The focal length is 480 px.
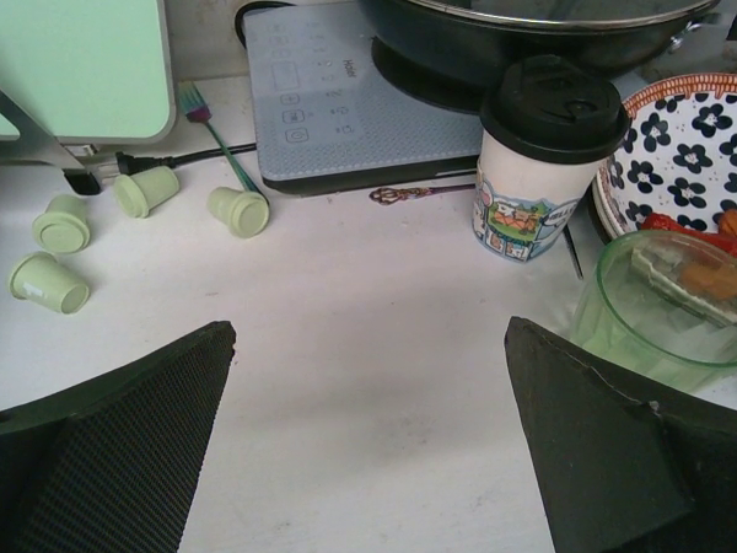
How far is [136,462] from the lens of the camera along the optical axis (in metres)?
0.092

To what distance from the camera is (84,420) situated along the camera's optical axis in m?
0.076

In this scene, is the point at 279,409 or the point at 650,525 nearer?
the point at 650,525

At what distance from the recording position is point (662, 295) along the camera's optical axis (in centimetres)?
29.3

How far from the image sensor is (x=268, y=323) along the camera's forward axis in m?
0.330

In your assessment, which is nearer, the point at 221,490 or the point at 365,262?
the point at 221,490

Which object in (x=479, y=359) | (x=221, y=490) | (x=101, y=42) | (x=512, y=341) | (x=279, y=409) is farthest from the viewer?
(x=101, y=42)

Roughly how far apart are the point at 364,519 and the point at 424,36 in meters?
0.313

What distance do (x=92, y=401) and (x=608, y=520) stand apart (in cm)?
9.5

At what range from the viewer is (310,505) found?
260 millimetres

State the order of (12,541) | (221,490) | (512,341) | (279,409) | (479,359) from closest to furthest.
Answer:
(12,541), (512,341), (221,490), (279,409), (479,359)

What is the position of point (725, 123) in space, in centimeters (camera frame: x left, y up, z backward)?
(-29.0, 12.4, -38.6)

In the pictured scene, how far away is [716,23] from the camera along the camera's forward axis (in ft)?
1.168

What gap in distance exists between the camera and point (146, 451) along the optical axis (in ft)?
0.314

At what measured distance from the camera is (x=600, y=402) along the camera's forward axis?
8.7 cm

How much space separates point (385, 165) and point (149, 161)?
0.207 metres

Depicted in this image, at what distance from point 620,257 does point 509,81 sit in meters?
0.124

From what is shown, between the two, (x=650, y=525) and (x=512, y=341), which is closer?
(x=650, y=525)

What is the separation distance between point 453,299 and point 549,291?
71 mm

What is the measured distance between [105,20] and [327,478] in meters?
0.348

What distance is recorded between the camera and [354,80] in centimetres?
43.0

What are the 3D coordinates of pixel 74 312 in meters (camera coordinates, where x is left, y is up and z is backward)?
(0.204, -0.025, -0.332)

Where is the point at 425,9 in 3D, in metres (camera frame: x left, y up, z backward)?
(-0.038, 0.176, -0.316)
